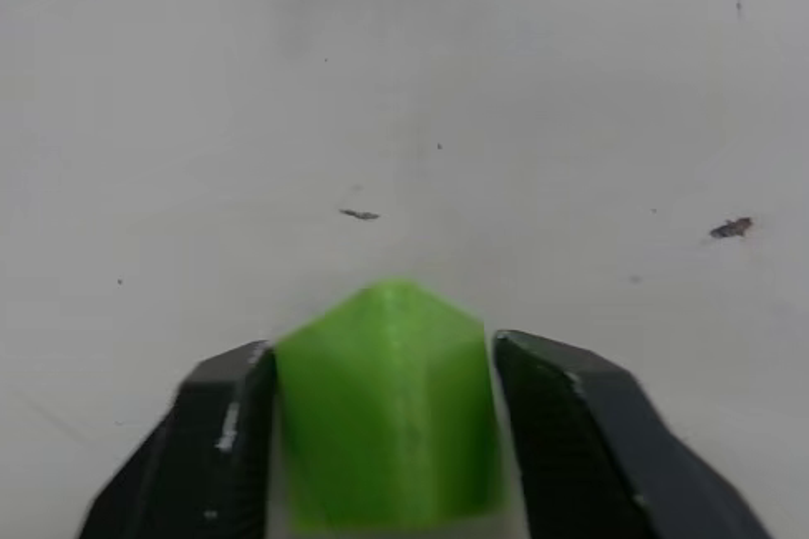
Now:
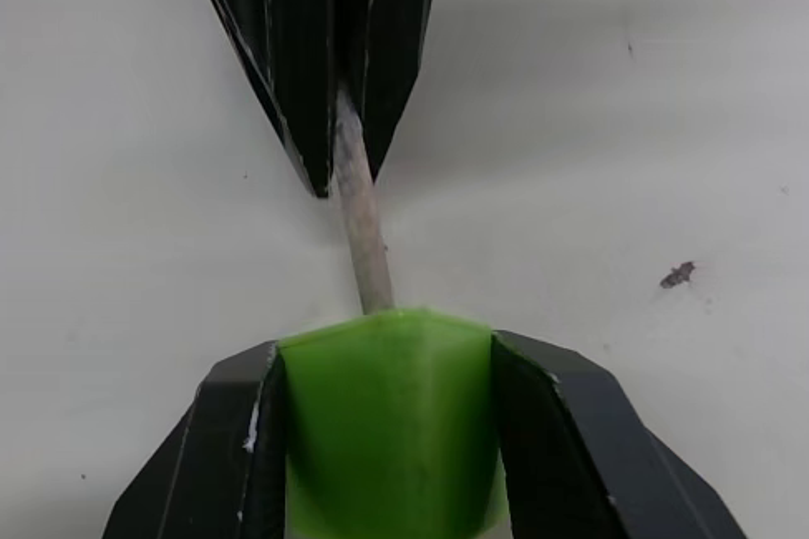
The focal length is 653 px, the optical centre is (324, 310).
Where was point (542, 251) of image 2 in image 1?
[598, 186]
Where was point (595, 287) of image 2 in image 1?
[644, 230]
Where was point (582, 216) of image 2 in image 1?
[647, 162]
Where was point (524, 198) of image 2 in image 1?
[591, 134]
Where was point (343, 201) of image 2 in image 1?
moved
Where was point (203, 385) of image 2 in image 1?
on the gripper
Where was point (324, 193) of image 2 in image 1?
moved
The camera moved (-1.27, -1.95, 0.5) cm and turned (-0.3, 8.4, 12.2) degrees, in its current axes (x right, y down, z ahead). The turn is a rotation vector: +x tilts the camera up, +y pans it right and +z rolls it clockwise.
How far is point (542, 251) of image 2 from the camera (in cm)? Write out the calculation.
Same point in image 1: (598, 186)
Lens distortion: small
With the camera's turn undone = (598, 186) rotated by (0.3, -8.4, -12.2) degrees = (461, 145)
Disparity in y = 145 - 251 = -106 px
Pixels from centre = 145 - 310 = -165 px
Depth = (focal length * move down - pixels from centre * move ahead) / disparity = (653 * (-1.95) - (-165) * 0.5) / (-106) = (-1273.35 - (-82.5)) / (-106) = -1190.85 / (-106) = 11.2 cm
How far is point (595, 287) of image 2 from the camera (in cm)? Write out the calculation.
Same point in image 1: (644, 230)
Lens distortion: small
With the camera's turn undone = (644, 230) rotated by (0.3, -8.4, -12.2) degrees = (511, 179)
Disparity in y = 179 - 287 = -108 px
Pixels from centre = 179 - 310 = -131 px
Depth = (focal length * move down - pixels from centre * move ahead) / disparity = (653 * (-1.95) - (-131) * 0.5) / (-108) = (-1273.35 - (-65.5)) / (-108) = -1207.85 / (-108) = 11.2 cm
